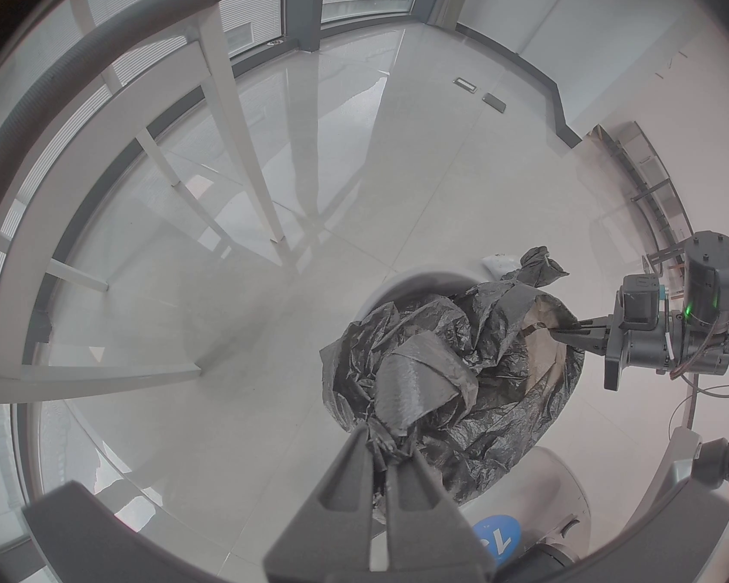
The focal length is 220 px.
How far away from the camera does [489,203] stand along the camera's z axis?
23.49 inches

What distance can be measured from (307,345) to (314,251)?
198 mm

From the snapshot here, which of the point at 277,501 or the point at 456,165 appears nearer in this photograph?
the point at 277,501

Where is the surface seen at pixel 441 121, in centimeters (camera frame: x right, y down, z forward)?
(27.2, -62.3, 67.3)

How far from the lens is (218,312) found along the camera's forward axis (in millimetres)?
408

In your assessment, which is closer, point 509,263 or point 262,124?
point 509,263

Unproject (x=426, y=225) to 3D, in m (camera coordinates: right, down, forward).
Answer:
(0.152, -0.166, 0.535)

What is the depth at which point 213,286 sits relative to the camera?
0.420 meters

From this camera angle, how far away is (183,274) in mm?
413

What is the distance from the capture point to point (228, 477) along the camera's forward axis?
12.66 inches

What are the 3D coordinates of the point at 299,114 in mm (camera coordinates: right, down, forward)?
(-205, -557, 582)

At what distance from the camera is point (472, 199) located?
0.587 meters

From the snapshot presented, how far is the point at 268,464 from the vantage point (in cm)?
34.6

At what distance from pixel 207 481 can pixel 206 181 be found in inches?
27.83

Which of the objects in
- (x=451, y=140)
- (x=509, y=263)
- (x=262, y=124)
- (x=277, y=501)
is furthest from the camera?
(x=451, y=140)

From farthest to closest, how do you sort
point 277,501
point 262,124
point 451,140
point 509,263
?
point 451,140, point 262,124, point 509,263, point 277,501

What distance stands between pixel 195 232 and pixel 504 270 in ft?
2.423

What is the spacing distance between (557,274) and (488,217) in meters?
0.285

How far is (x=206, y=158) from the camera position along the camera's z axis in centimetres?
49.7

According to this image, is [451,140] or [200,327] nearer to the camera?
[200,327]

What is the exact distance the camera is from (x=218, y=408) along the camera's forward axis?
0.359m

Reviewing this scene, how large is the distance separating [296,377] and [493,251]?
0.577 meters

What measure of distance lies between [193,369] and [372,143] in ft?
2.346
